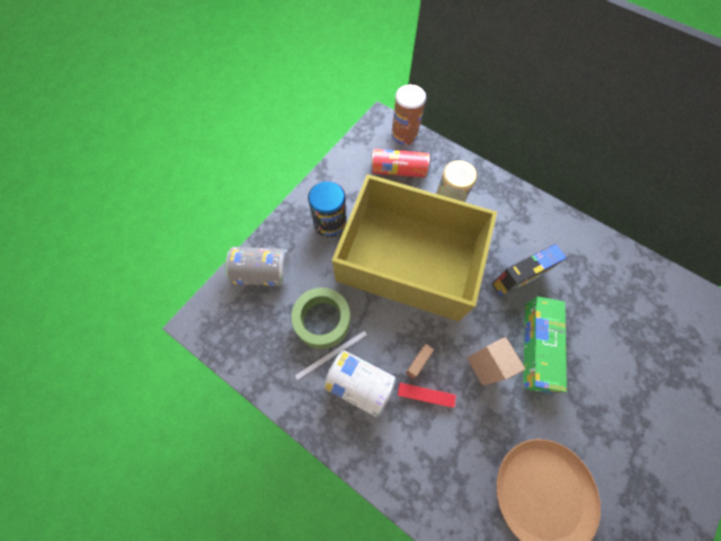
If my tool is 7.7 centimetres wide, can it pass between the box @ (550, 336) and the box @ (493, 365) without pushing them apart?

no

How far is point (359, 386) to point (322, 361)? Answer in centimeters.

11.1 centimetres

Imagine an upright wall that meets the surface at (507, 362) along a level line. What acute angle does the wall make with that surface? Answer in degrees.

90 degrees

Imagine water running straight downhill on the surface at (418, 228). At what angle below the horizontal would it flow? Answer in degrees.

1 degree

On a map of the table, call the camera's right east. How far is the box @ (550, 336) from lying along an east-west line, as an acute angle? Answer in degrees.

79 degrees

